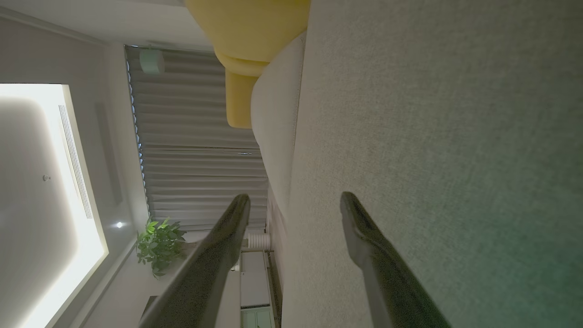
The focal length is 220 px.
Input: Looking at this photo, what's the depth of pixel (486, 208), in cm? Round it. Leave out the unit.
Output: 9
Input: Looking at this photo, what's the depth of pixel (271, 161), in cm? Round it. Leave out the unit.
Output: 79
Input: Looking at this photo, what's the depth of pixel (43, 269), in cm? Round it. Leave out the unit.
Output: 221
Input: Looking at this photo, what's the depth of pixel (274, 156), in cm? Round it. Leave out the unit.
Output: 73
Input: Looking at this photo, what's the depth of pixel (290, 155), in cm? Round it. Leave out the unit.
Output: 62
